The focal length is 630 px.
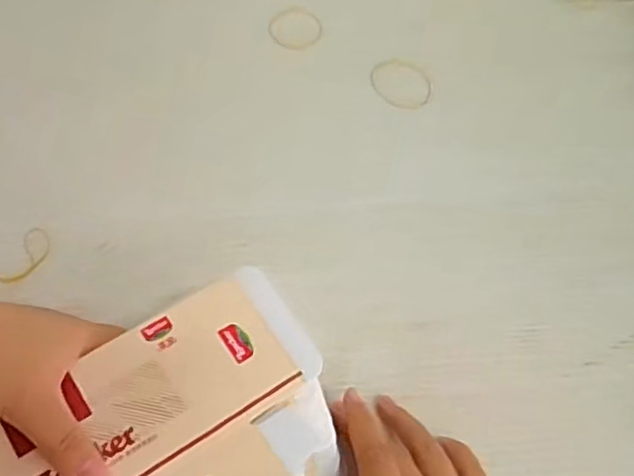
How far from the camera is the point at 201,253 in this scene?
1.397 feet

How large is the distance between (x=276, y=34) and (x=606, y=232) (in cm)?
30.4

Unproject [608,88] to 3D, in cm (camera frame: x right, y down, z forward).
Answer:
(23.5, -12.1, 55.3)

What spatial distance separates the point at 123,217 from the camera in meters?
0.427

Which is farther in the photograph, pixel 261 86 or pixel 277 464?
pixel 261 86

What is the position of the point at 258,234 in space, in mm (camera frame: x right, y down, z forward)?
(-43, -2, 448)

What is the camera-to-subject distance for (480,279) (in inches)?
17.39

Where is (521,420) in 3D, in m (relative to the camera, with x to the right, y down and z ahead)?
(0.118, 0.108, 0.383)

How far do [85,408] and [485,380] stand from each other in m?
0.240

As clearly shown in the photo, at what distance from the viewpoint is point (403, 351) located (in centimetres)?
40.3

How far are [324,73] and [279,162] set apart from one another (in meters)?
0.100

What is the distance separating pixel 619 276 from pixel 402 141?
183 mm

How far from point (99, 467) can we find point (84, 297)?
0.156 metres

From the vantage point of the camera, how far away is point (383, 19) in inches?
22.27

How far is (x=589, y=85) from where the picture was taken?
54.7cm

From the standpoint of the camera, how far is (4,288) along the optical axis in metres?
0.386

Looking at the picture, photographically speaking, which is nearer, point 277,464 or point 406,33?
point 277,464

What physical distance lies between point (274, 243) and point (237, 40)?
19.5cm

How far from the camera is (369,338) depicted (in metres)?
0.409

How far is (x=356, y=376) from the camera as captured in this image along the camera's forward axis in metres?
0.389
